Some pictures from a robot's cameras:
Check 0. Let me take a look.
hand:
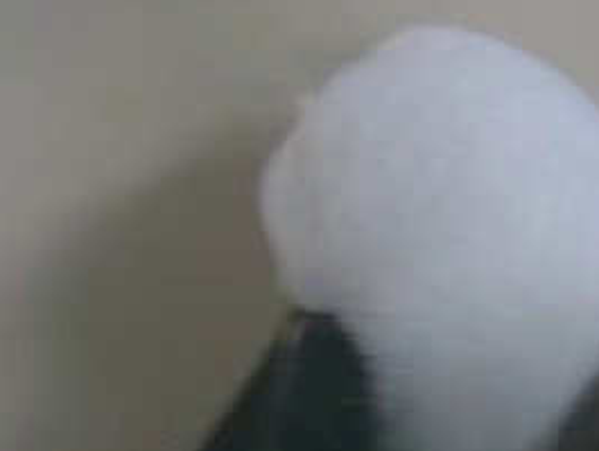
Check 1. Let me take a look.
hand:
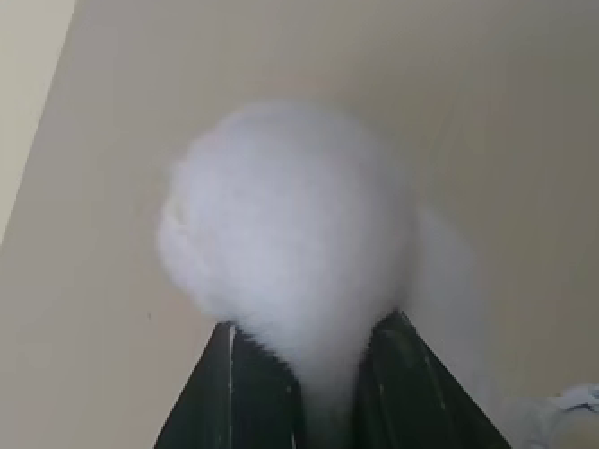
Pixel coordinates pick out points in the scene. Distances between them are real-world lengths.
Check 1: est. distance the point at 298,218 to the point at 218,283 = 1.1cm.
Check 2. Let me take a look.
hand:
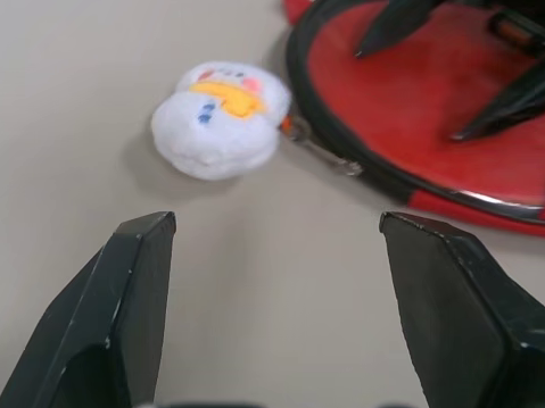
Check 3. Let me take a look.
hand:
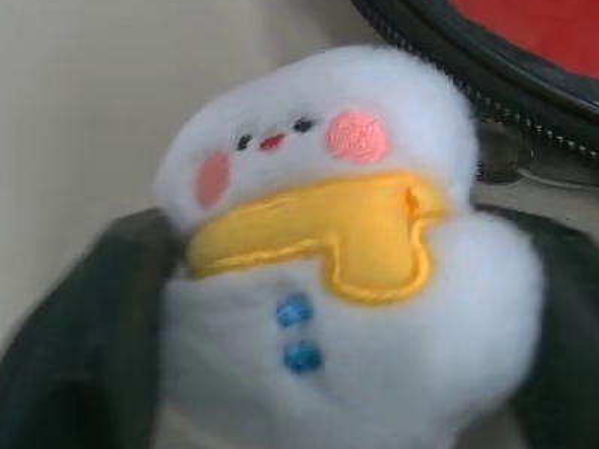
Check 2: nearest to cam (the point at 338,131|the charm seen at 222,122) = The charm seen at 222,122.
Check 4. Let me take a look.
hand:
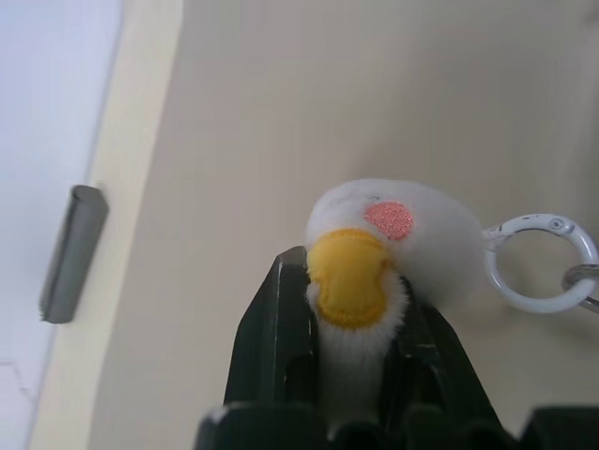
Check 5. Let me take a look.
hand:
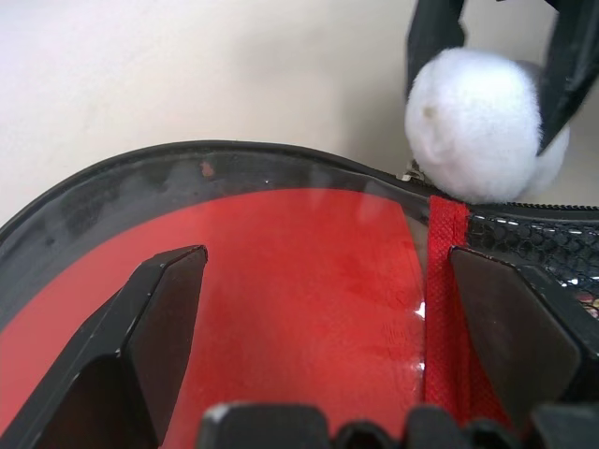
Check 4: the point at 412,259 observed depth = 7.0cm.
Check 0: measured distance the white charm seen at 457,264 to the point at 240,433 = 2.3cm.
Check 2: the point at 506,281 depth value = 7.1cm.
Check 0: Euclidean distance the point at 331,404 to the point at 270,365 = 0.8cm.
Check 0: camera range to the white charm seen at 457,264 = 7.7cm.
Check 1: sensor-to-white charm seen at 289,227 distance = 7.4cm.
